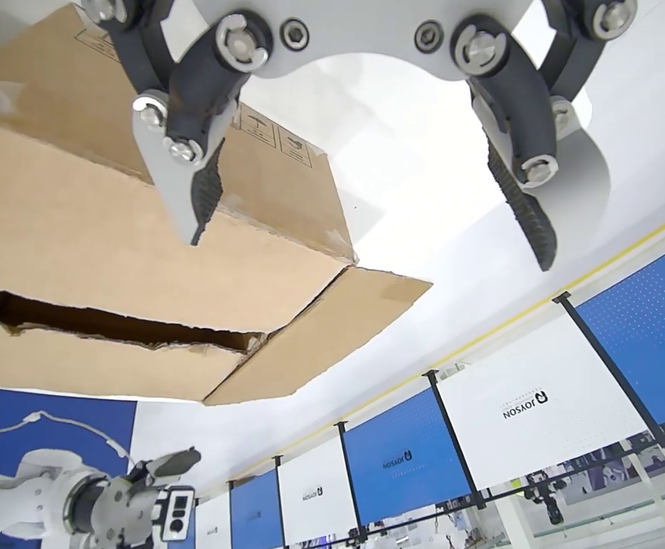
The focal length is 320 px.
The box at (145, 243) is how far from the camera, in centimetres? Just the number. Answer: 20.2
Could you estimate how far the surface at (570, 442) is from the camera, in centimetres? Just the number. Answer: 212.4
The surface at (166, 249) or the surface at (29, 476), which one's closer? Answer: surface at (166, 249)
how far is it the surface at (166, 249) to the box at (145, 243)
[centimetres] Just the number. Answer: 1.2
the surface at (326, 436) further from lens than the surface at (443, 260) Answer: Yes.
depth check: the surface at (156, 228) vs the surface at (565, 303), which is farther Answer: surface at (565, 303)
